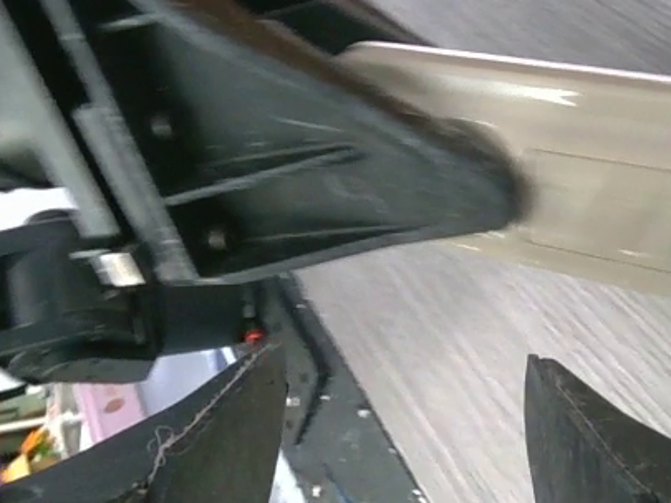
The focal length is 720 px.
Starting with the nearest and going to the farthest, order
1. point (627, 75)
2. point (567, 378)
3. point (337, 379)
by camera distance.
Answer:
point (567, 378), point (627, 75), point (337, 379)

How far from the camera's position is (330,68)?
15.6cm

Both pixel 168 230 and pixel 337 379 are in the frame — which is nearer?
pixel 168 230

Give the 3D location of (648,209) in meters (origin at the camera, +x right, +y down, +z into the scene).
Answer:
(0.065, -0.009, 0.143)

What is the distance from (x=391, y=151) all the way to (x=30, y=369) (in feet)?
0.899

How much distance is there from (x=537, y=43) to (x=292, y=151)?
0.362 feet

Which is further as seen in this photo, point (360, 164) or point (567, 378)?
point (360, 164)

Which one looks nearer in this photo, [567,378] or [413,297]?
[567,378]

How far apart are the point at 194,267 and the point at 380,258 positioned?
0.163 m

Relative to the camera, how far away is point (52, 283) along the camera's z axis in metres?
0.366

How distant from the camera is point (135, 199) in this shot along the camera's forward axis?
17.2cm

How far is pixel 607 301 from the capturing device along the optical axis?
21.3 cm

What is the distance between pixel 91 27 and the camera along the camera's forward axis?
0.153m

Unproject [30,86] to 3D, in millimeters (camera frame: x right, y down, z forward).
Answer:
(-64, -35, 162)

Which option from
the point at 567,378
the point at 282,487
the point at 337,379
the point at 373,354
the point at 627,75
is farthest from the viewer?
the point at 282,487

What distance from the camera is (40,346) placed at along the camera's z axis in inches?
14.12

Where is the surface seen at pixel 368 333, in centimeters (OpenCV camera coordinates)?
(1.7, 4.0, 34.5)

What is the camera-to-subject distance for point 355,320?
357 mm

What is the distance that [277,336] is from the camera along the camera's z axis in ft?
1.370

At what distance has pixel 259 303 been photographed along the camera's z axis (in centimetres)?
43.0

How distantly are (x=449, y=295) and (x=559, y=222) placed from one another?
0.133 m

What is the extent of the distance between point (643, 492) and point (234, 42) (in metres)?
0.116

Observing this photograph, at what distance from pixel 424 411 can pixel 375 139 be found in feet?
0.590
